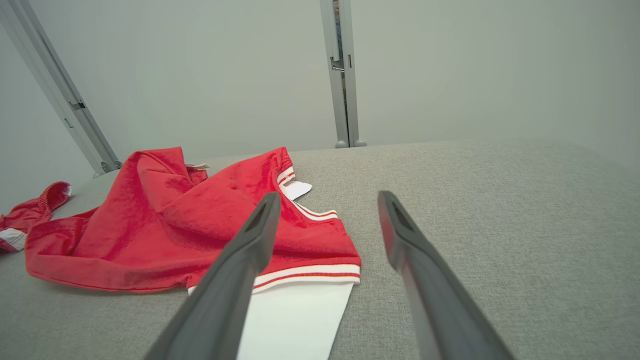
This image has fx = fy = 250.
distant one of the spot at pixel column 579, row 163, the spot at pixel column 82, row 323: the spot at pixel column 579, row 163
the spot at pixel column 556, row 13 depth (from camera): 58.0 cm
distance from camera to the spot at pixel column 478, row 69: 67.8 cm
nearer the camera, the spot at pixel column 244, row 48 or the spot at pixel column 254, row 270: the spot at pixel column 254, row 270
